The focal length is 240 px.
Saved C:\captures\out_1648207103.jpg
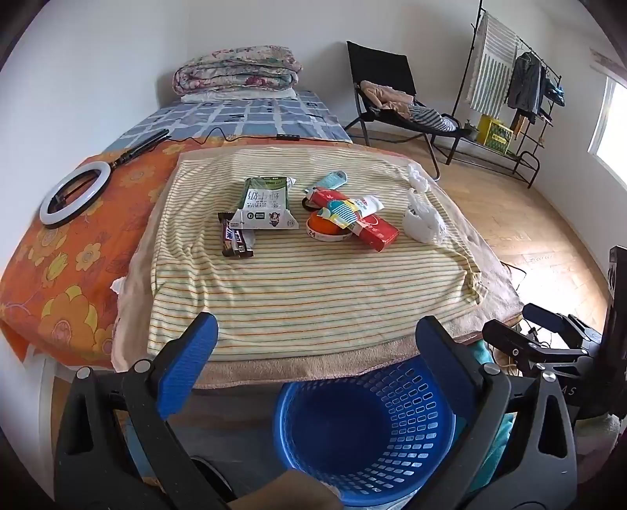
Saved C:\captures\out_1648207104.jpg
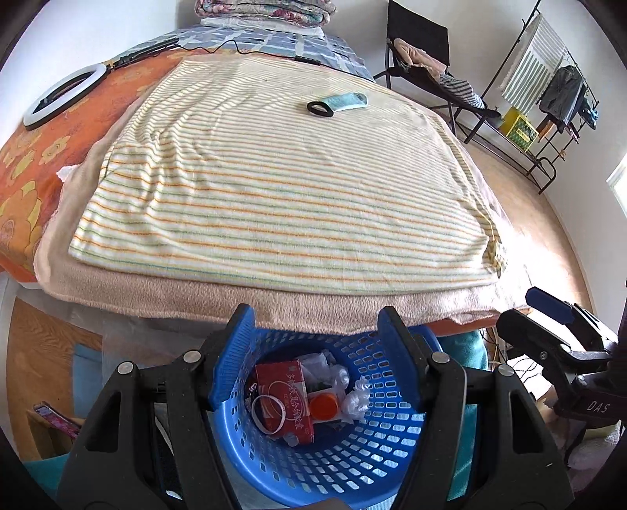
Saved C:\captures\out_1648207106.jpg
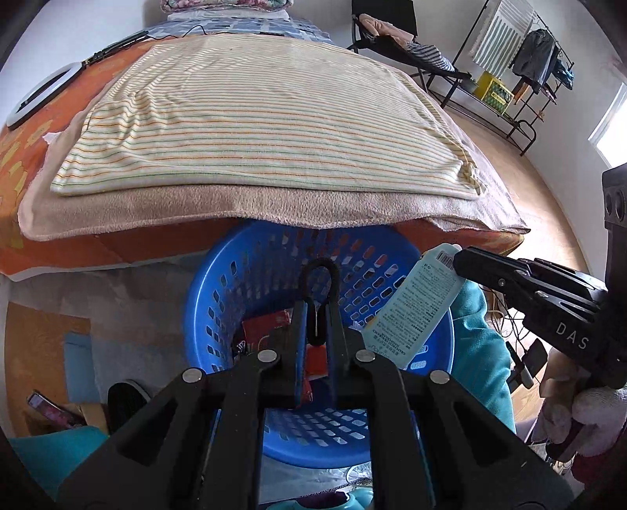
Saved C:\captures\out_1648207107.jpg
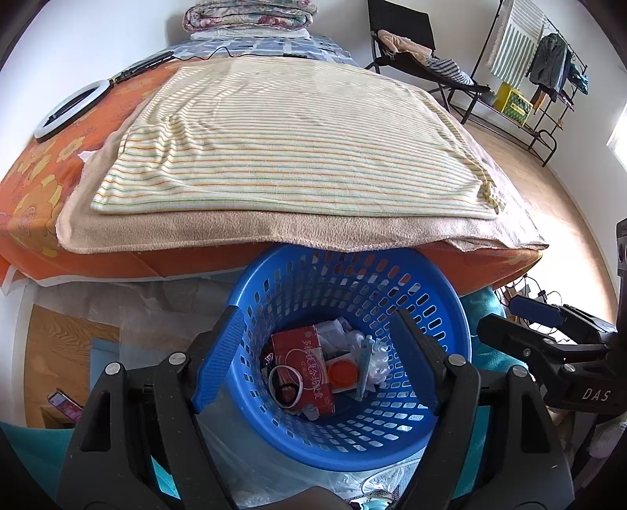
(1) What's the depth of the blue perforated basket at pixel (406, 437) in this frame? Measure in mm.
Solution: 158
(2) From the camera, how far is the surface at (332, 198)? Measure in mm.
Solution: 201
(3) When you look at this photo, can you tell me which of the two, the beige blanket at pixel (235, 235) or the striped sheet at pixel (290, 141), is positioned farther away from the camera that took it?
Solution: striped sheet
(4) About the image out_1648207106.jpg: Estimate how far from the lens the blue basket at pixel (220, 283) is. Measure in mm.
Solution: 211
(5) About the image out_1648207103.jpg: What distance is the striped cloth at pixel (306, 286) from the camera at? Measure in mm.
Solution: 294
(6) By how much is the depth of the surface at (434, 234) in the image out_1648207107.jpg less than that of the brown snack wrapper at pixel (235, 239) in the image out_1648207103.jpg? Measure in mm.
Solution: 108
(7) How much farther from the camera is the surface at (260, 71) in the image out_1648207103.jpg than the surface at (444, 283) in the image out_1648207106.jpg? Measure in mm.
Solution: 897
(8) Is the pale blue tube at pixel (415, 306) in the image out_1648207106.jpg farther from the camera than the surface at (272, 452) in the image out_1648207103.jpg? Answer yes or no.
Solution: no
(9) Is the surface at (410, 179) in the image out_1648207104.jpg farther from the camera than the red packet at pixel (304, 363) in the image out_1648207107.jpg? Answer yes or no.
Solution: no
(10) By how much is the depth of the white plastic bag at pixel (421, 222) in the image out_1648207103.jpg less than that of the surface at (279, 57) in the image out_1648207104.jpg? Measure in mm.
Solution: 102
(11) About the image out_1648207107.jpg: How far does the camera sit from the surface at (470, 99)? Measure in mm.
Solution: 1491
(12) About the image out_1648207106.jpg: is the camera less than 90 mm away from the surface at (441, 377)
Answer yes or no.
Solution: yes
